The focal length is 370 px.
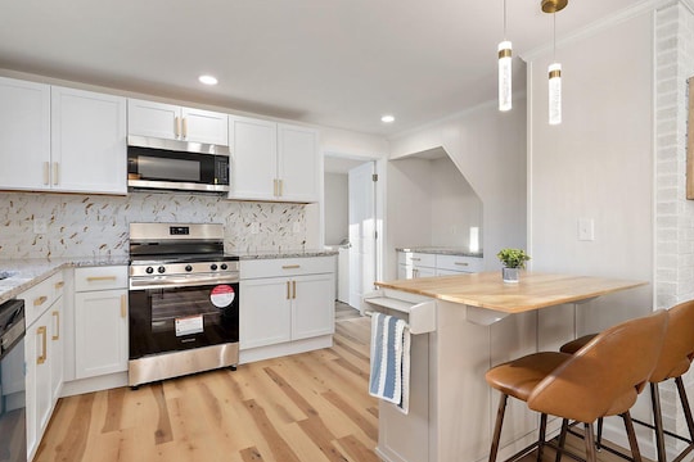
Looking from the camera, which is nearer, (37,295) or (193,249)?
(37,295)

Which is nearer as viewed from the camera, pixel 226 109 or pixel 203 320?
pixel 203 320

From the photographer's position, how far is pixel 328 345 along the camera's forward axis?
12.1 ft

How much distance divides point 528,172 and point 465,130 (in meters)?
1.52

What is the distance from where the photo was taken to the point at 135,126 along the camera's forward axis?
3.01 metres

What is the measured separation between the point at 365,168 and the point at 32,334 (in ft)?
12.9

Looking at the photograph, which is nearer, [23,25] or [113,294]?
[23,25]

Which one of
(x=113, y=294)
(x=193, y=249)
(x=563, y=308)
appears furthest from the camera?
(x=193, y=249)

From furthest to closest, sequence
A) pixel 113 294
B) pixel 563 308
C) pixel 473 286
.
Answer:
1. pixel 113 294
2. pixel 563 308
3. pixel 473 286

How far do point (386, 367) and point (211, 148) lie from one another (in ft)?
8.16

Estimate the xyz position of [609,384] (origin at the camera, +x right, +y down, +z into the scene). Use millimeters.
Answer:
(839, 489, 1156)

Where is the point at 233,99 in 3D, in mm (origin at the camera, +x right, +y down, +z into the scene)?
(-1043, -1216, 3469)

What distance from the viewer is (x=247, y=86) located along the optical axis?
3.15 m

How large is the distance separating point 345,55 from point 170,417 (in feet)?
8.60

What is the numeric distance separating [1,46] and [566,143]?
3650 millimetres

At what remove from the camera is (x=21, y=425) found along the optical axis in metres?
1.50

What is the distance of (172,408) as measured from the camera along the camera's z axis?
2.48 meters

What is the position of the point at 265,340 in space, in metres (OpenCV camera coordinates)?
(-0.71, 0.97, 3.30)

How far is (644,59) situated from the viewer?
1.91 m

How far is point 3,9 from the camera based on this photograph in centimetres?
207

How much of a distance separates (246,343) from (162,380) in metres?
0.66

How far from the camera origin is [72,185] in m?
2.81

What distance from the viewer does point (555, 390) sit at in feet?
3.92
